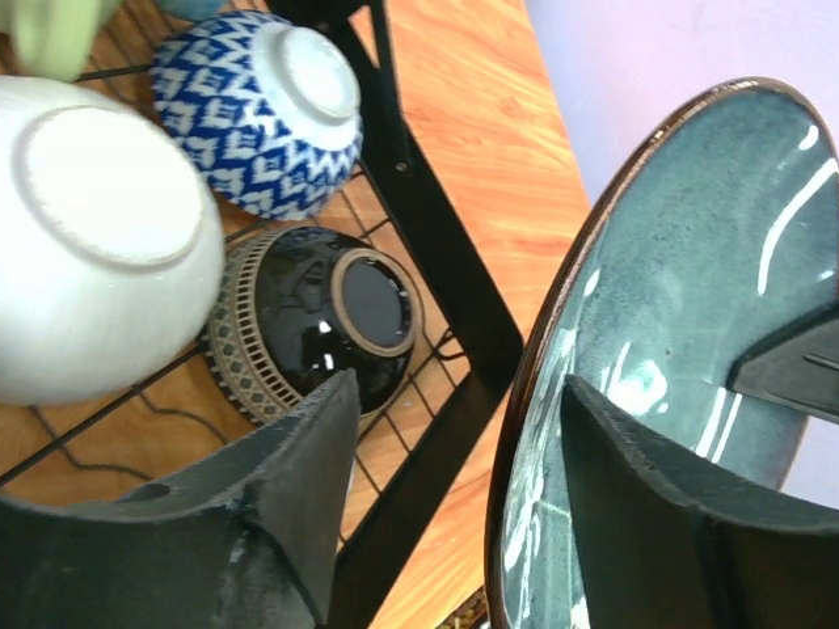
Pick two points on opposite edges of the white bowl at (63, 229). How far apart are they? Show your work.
Real size ≈ 10.6 cm
Edges: (61, 84), (61, 401)
Apparent size = 401 − 84 = 317 px
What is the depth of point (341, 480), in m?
0.129
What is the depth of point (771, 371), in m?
0.232
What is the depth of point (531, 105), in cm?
73.6
